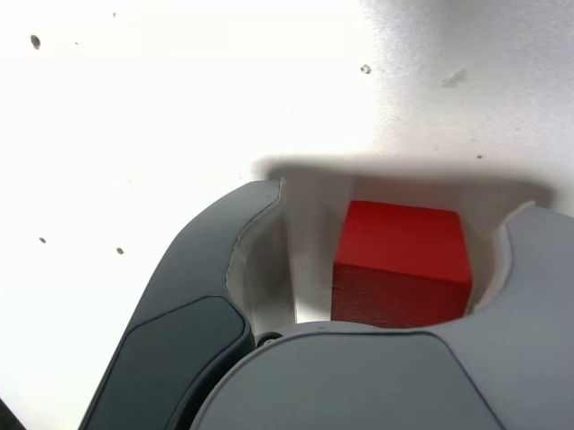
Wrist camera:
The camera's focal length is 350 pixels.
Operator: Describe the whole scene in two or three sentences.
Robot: A grey robot gripper reaches in from the bottom of the view, with a red block between its fingers. The surface beneath is pale and brightly lit, with a few small dark specks scattered over it. The gripper and block cast a soft shadow on the surface.
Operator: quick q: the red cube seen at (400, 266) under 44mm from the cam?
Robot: no
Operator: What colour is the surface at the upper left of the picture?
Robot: The surface there is white.
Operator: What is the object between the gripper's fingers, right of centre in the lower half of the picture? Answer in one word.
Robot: Cube
